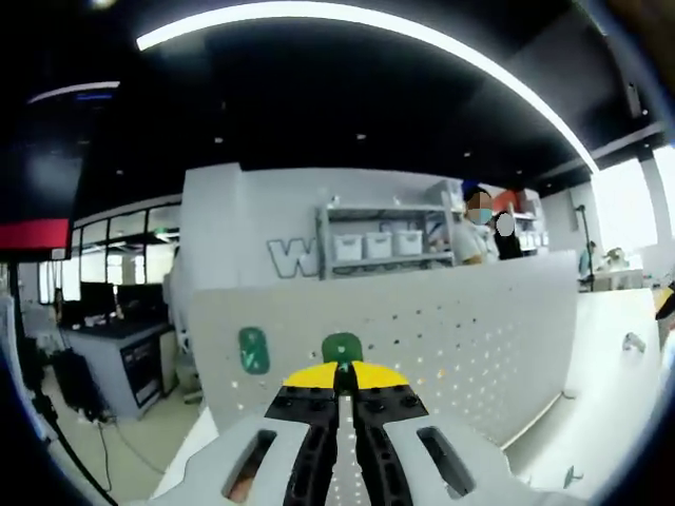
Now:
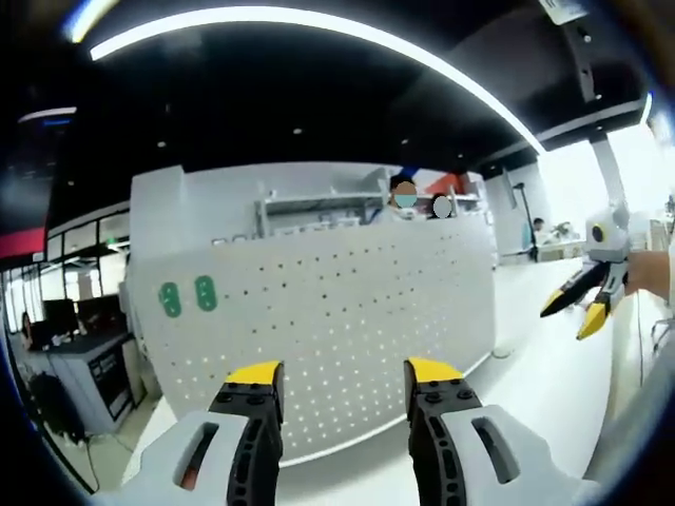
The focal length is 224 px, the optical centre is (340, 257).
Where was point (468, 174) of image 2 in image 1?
[525, 191]
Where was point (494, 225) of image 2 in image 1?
[548, 246]
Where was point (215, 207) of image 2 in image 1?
[273, 208]
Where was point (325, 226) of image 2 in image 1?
[387, 237]
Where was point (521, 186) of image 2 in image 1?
[582, 208]
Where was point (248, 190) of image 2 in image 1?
[308, 193]
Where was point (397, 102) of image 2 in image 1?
[460, 113]
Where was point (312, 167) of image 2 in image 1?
[374, 175]
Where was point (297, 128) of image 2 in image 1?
[361, 133]
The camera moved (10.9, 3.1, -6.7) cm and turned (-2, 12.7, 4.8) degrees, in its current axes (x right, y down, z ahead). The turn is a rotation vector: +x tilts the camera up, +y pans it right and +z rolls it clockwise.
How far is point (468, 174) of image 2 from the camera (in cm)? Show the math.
In image 1: (525, 191)
Lens distortion: too large to triangulate
Depth by eye ≈ 420.9 cm
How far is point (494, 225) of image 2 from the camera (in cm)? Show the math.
In image 1: (548, 246)
Lens distortion: too large to triangulate
Depth by eye ≈ 427.3 cm
